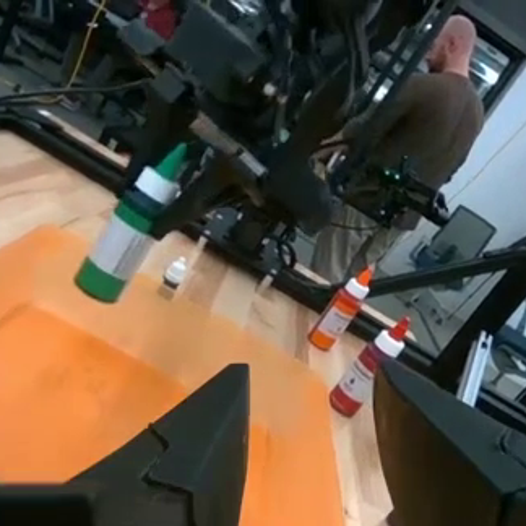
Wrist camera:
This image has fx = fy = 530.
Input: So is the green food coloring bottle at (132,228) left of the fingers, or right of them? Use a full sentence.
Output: To grasp the green food coloring bottle at (132,228), the jaws have to slide left.
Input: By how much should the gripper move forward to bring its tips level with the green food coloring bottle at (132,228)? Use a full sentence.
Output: Only counting the approach direction, the green food coloring bottle at (132,228) is forward of the fingertip plane by 9.8 inches.
